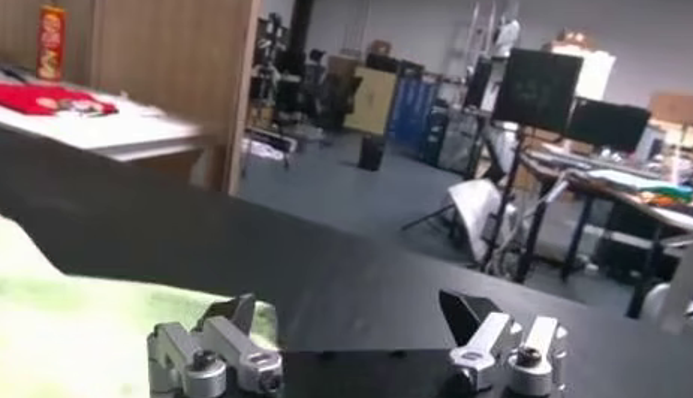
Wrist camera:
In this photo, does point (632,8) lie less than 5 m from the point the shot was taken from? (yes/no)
No
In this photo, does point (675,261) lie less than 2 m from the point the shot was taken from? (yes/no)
No
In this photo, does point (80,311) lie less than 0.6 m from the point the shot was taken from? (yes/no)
Yes
